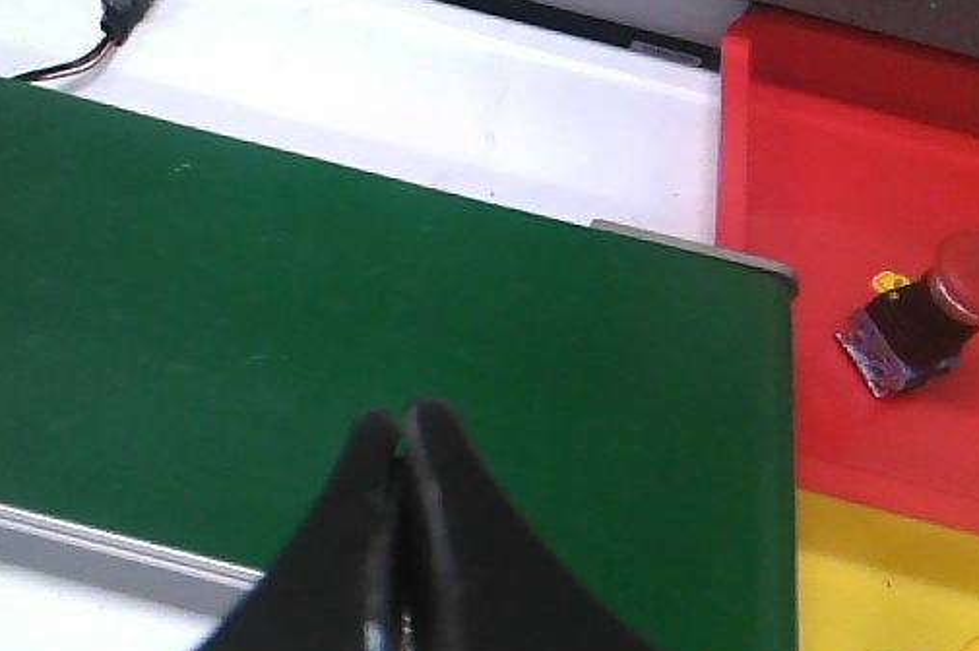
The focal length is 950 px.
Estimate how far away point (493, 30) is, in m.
0.503
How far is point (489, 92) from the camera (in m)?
0.478
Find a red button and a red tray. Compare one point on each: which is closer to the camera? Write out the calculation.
Red button: at (976, 274), depth ~ 35.2 cm
Red tray: at (869, 146), depth ~ 48.7 cm
Compare the depths: 35.2 < 48.7
Closer to the camera: red button
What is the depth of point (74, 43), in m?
0.461
